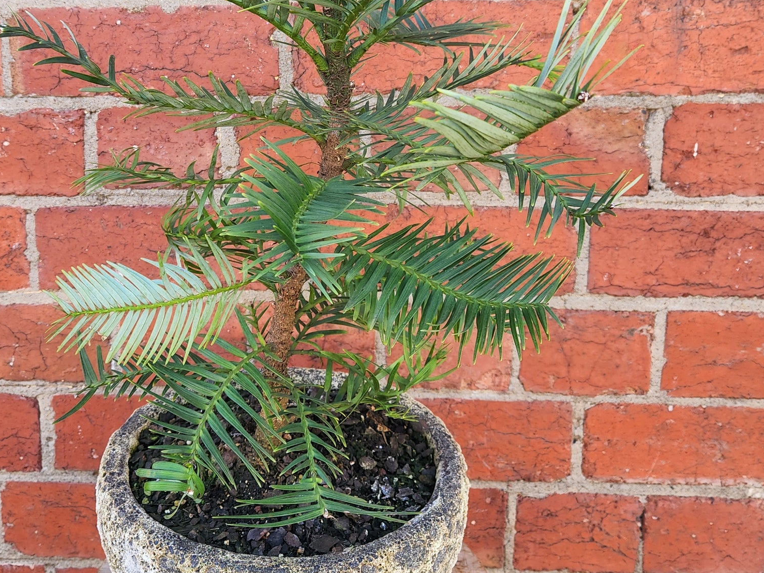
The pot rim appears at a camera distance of 79.8 cm.
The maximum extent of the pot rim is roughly 24.1 cm.
